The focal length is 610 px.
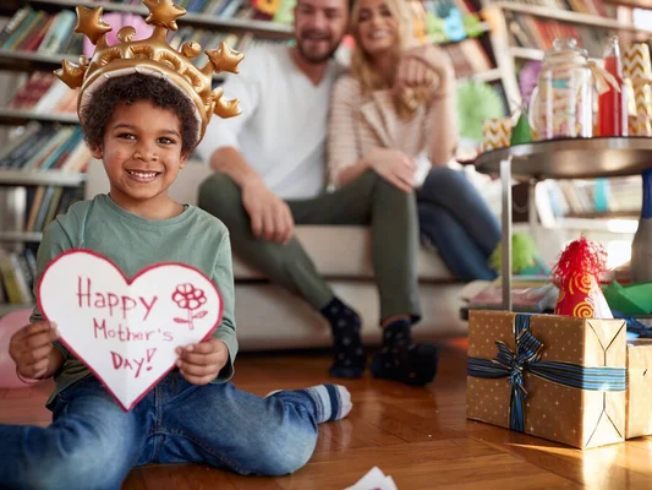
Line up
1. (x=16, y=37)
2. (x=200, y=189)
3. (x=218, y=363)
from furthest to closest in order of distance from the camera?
(x=16, y=37)
(x=200, y=189)
(x=218, y=363)

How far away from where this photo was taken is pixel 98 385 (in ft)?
2.36

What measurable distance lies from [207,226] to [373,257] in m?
0.77

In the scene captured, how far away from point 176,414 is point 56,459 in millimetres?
179

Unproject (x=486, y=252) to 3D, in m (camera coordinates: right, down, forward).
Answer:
(0.45, 0.02, 1.71)

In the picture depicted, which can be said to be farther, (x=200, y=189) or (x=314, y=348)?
(x=314, y=348)

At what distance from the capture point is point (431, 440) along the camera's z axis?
90cm

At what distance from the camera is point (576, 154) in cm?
124

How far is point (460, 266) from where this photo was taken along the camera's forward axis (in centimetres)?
175

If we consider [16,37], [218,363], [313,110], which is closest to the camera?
[218,363]

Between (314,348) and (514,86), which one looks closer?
(314,348)

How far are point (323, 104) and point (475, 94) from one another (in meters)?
1.28

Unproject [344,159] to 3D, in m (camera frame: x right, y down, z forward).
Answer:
(0.06, -0.26, 1.82)

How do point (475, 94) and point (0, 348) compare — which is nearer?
point (0, 348)

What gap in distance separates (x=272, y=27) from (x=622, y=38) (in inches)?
80.7

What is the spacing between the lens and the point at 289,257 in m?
1.48

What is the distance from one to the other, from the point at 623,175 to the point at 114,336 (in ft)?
4.12

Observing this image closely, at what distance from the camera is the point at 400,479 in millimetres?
722

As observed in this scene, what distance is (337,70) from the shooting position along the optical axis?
78.9 inches

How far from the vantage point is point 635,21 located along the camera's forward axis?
11.6ft

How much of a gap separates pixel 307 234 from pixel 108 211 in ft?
3.06

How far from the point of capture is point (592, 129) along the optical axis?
1.26m

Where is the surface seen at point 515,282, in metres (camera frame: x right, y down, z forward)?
(0.44, 0.09, 1.41)
